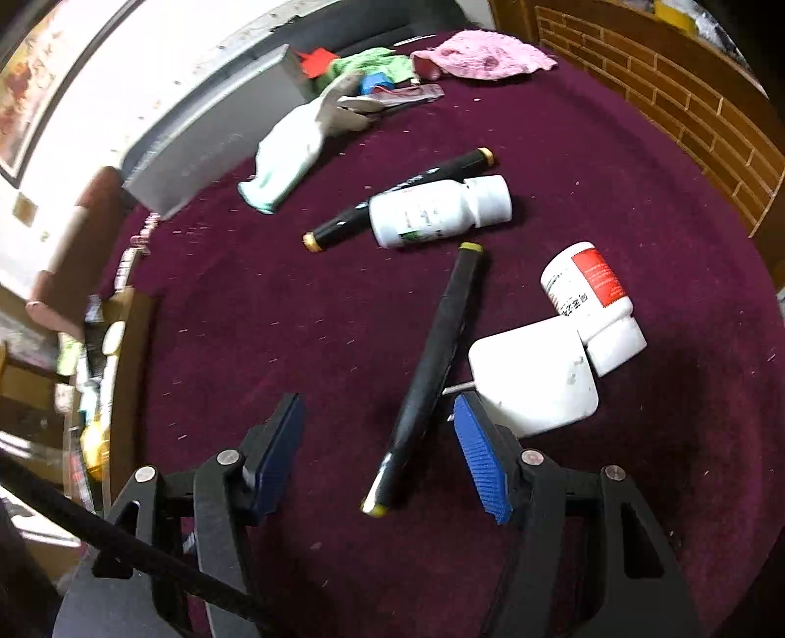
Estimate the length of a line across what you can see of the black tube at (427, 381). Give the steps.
Real size ≈ 1.5 cm
Endpoints: (413, 376), (443, 387)
Size in pixels = √((443 - 413)² + (387 - 376)²) = 32 px
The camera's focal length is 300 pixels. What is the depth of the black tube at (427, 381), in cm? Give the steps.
Distance = focal length × real size / size in pixels = 300 × 1.5 / 32 = 14.1 cm
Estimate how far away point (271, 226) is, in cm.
24.3
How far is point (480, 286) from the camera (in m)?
0.155
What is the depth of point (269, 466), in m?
0.077
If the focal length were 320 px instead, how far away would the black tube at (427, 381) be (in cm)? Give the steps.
Distance = focal length × real size / size in pixels = 320 × 1.5 / 32 = 15.0 cm
